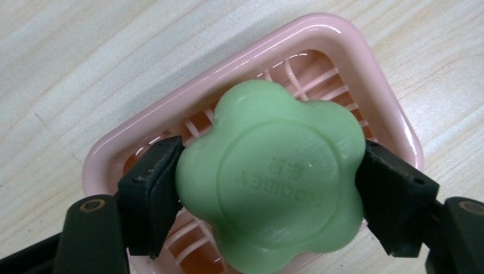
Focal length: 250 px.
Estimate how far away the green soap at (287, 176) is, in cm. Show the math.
Actual size ~ 5.3 cm
Opposite edges: (177, 173), (353, 179)
Size in the image = sqrt((353 - 177)**2 + (179 - 173)**2) = 176 px
Depth = focal length * actual size / size in the image = 250 * 5.3 / 176 = 7.5 cm
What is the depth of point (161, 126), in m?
0.097
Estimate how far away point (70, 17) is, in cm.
11.8
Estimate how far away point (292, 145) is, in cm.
6.9
